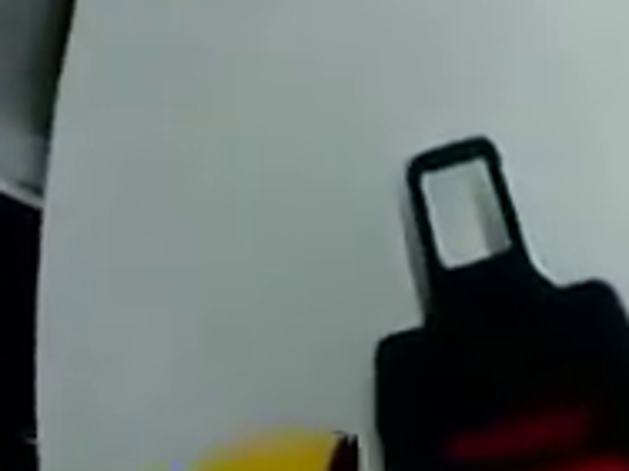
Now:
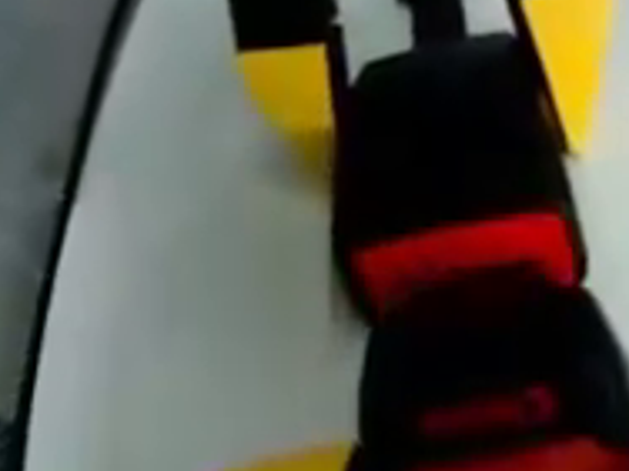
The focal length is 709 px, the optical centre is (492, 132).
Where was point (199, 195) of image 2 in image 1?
out of view
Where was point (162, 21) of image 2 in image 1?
out of view
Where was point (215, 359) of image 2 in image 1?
out of view
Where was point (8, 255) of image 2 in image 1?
out of view
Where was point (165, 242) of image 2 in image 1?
out of view
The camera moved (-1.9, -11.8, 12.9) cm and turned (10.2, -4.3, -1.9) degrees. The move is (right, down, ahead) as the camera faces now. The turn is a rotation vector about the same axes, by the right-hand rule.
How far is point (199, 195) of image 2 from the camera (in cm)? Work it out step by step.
In image 1: out of view, so can't triangulate
Depth ≈ 18.9 cm
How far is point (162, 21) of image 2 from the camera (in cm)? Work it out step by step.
In image 1: out of view, so can't triangulate
Depth ≈ 26.2 cm
